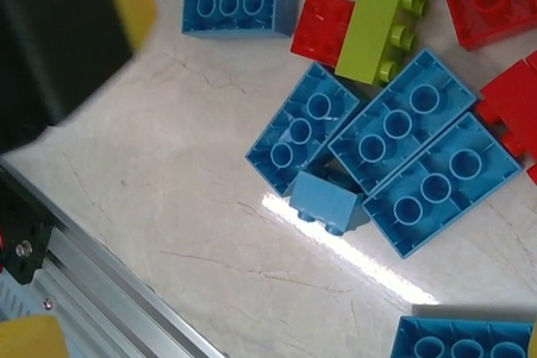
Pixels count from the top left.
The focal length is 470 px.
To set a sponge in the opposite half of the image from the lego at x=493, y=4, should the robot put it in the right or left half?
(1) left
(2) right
1
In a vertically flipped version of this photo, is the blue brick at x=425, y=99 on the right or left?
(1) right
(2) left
1
